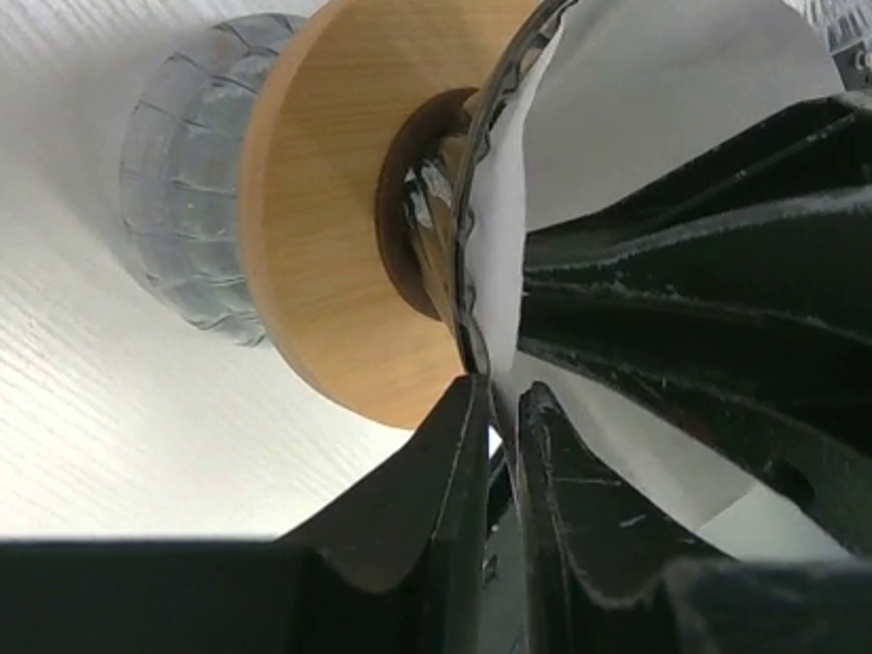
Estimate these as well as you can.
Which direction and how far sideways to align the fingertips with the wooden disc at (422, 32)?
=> Roughly 0.7 in left.
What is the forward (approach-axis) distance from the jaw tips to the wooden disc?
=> Still 3.5 in.
